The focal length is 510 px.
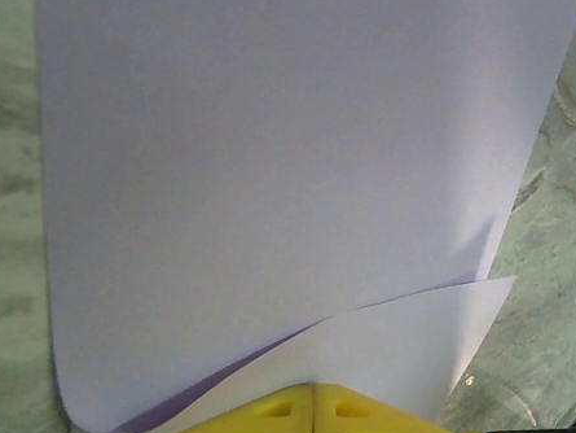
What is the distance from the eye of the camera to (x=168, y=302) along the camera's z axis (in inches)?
2.44

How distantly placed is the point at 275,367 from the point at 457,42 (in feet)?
0.200

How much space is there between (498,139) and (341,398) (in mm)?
64

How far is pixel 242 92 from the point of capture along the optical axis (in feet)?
0.191

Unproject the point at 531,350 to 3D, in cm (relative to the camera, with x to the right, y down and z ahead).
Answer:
(9.7, 5.3, 19.8)

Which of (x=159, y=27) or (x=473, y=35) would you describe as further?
(x=473, y=35)

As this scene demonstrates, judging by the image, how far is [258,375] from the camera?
0.260 ft

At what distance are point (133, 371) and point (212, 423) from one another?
1.8 cm

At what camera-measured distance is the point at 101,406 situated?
0.201 feet

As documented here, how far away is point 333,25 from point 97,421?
5.7 centimetres

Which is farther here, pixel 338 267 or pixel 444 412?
pixel 444 412

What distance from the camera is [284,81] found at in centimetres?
6.2

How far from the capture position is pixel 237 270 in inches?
2.67

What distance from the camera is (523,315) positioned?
0.560 feet

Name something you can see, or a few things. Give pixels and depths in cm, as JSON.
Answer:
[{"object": "lilac paper sheet", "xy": [295, 131], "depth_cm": 6.6}]

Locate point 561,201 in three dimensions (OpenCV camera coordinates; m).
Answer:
(0.084, -0.005, 0.153)

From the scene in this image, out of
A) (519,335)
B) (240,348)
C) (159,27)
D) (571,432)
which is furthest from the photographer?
(519,335)

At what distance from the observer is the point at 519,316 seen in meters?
0.169
